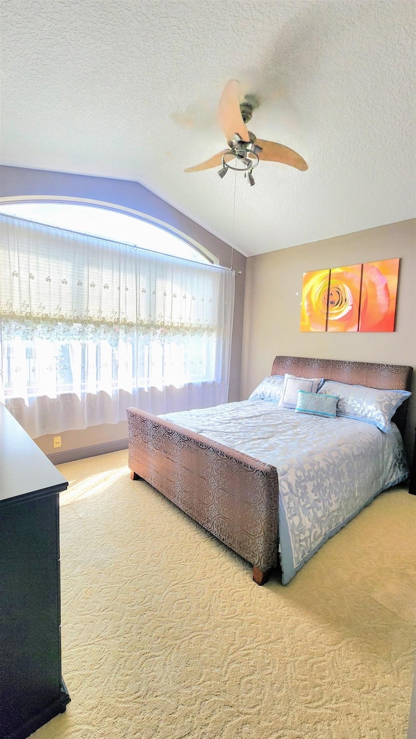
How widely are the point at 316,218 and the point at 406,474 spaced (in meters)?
2.71

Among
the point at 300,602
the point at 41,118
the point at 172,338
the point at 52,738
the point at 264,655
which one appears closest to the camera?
the point at 52,738

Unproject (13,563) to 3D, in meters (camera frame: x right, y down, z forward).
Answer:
(-0.59, 0.58, 0.93)

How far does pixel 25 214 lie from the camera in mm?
2805

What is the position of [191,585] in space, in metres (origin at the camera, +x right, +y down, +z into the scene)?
(-0.09, 1.15, 1.66)

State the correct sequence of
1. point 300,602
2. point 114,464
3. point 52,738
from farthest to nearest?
point 114,464 > point 300,602 > point 52,738

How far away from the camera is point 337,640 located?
1387mm

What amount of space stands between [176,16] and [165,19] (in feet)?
0.19

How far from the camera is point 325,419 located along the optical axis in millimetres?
2895

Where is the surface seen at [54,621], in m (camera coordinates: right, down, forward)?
(-0.51, 0.84, 1.03)

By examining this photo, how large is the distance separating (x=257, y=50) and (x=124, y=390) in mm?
2833

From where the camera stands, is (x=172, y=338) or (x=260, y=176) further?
(x=172, y=338)

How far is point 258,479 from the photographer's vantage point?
1625 millimetres

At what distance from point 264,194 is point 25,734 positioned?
12.4ft

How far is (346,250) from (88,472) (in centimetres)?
355

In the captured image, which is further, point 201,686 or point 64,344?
point 64,344

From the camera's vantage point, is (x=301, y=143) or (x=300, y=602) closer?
(x=300, y=602)

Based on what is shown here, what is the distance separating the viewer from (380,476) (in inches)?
103

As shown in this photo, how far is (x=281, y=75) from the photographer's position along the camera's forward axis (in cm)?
188

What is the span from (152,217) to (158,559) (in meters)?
3.33

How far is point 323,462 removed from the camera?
1979 mm

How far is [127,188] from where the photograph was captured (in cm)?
329

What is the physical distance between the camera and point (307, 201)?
10.0ft
